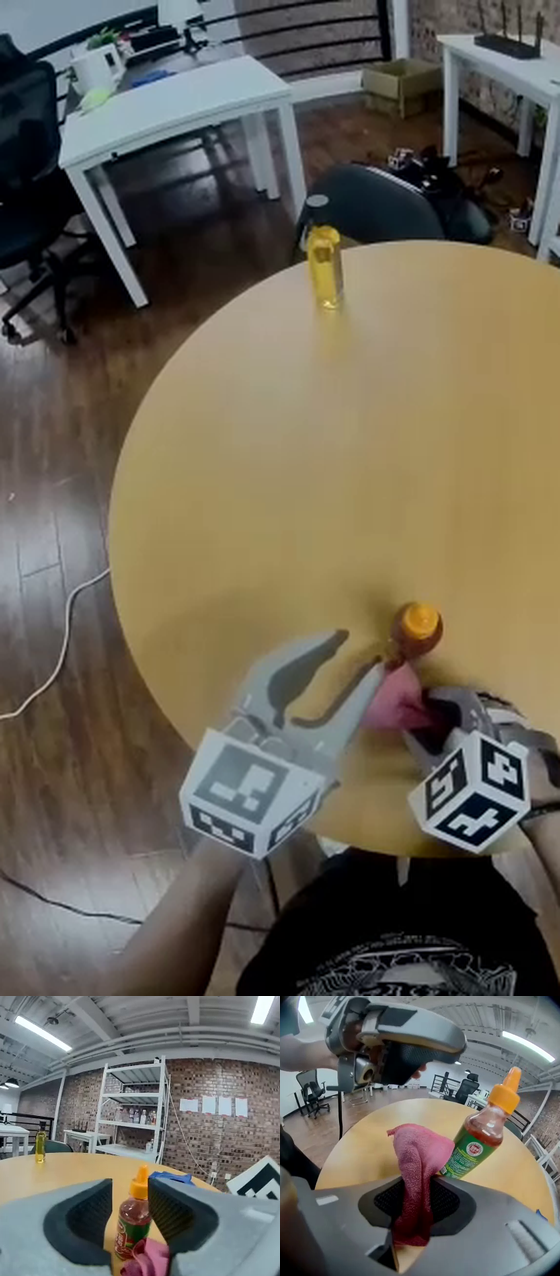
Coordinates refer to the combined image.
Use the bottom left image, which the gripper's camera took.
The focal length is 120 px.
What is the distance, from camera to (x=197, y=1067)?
5.795ft

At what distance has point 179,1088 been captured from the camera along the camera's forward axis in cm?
189.6

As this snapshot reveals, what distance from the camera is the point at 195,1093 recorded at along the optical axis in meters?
1.810

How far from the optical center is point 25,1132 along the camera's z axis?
42.91 inches

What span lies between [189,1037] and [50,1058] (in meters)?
3.921

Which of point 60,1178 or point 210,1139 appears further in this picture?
point 210,1139

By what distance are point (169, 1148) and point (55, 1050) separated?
12.332 ft

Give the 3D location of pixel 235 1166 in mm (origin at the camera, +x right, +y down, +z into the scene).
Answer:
(1545, 524, 1617)

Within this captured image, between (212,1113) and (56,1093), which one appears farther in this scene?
(56,1093)

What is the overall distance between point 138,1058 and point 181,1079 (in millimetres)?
1032

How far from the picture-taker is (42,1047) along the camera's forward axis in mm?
1841

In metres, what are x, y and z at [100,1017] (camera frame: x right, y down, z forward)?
(-0.655, -2.042, 1.331)

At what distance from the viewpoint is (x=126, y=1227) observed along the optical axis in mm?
151

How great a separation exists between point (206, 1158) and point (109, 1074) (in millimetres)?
2605

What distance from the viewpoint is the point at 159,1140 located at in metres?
2.009

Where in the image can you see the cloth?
(148, 1271)

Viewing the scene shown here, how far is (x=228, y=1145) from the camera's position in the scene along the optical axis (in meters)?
1.651

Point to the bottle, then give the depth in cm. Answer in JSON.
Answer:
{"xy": [133, 1219], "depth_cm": 15.0}

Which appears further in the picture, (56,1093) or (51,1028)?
(56,1093)
